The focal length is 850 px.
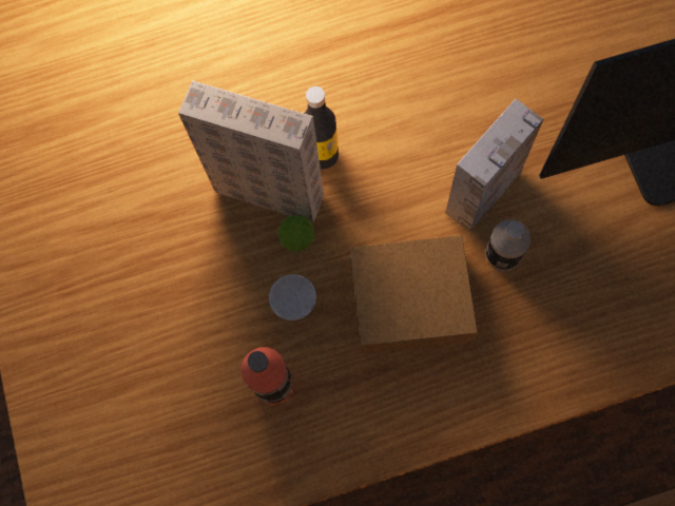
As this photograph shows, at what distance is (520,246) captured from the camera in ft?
4.63

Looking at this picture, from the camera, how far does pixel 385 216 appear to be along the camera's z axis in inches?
60.88

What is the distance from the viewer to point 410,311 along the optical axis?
141.8 cm

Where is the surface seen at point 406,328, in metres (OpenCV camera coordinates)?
(0.115, 0.126, 1.409)

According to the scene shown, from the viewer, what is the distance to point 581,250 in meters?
1.51

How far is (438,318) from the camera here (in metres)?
1.41

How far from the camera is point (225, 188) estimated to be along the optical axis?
1.53 metres

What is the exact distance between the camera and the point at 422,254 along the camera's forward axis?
1448 mm

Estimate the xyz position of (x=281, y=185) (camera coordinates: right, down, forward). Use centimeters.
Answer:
(-9.4, -11.4, 141.4)

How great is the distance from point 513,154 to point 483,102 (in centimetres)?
29.9

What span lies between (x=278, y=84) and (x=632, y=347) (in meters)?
0.81

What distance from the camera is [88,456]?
1433 millimetres

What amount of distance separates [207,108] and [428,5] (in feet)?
2.02

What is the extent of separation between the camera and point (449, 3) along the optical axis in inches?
66.08

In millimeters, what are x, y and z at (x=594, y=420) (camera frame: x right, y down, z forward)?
(653, 425, 2147)

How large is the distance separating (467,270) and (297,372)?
35.2cm
